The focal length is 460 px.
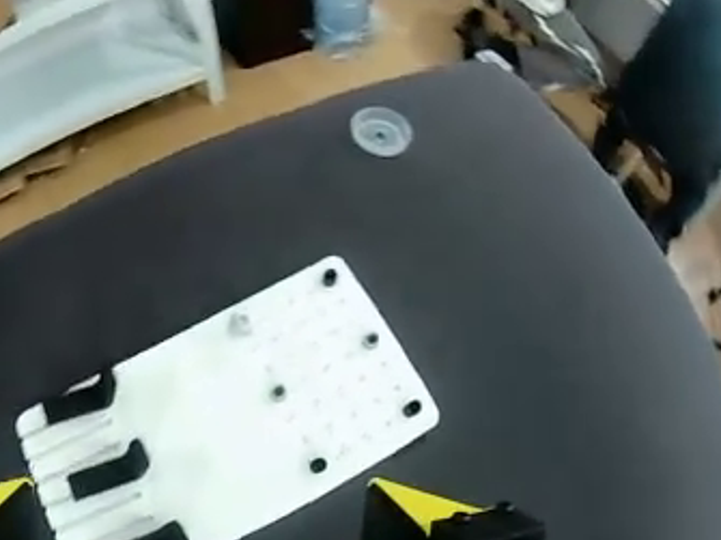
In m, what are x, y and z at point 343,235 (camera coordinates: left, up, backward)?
(0.015, 0.030, -0.400)

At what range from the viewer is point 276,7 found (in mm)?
1442

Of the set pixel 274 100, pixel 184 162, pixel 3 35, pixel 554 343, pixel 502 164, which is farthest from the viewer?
pixel 274 100

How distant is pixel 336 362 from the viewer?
1.101 ft

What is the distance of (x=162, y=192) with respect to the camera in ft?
1.305

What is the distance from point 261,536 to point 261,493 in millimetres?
32

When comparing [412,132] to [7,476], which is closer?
[7,476]

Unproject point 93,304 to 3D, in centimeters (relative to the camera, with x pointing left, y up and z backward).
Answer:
(22.1, -2.6, -33.4)

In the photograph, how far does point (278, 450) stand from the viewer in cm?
29.8

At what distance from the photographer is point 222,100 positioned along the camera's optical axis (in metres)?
1.495

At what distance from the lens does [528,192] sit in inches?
18.28

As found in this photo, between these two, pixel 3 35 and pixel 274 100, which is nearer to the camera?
pixel 3 35

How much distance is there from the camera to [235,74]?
1574 mm

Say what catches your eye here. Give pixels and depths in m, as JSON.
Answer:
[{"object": "small round disc", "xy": [379, 128], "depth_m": 0.471}, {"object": "board", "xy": [220, 409], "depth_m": 0.304}]

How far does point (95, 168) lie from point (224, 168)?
1.151 meters

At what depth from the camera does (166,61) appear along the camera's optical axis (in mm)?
1374

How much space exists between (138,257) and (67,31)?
5.372 feet

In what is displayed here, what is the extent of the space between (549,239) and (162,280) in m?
0.372
